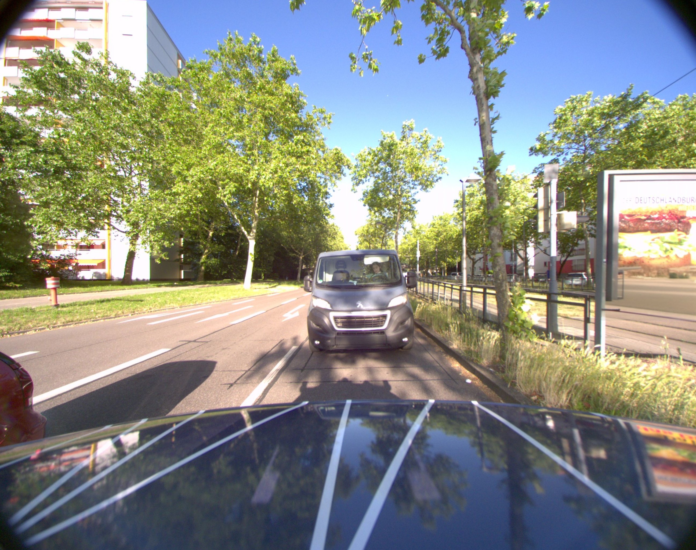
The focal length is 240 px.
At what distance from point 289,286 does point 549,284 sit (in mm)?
28665

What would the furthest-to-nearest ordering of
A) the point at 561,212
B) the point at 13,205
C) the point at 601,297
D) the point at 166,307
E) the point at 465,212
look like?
the point at 13,205
the point at 166,307
the point at 465,212
the point at 561,212
the point at 601,297

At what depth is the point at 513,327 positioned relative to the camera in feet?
13.1

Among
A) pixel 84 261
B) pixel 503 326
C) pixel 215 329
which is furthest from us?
pixel 84 261

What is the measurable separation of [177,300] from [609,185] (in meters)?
17.9

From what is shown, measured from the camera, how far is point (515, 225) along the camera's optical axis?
4.18 m

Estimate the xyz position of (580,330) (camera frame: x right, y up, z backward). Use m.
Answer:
(6.18, -1.40, -6.54)

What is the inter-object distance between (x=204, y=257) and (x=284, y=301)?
21425mm

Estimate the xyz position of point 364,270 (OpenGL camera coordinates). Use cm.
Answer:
(39, 18, -631)

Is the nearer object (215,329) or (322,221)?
(215,329)

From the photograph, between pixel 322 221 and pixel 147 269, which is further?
pixel 147 269

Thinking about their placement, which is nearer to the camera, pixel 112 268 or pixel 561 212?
pixel 561 212

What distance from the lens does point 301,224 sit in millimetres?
25426

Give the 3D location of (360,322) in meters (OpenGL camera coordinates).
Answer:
(0.18, -0.75, -4.09)

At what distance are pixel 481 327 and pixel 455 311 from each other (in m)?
2.67

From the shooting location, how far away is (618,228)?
10.3 ft

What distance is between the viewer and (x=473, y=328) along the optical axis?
6057mm

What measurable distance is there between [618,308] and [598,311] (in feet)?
0.61

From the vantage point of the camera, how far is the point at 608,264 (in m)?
3.18

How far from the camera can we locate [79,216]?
1414 centimetres

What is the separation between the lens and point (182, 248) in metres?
36.9

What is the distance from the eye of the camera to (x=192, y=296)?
53.1 feet

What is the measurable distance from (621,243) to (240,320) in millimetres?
10562
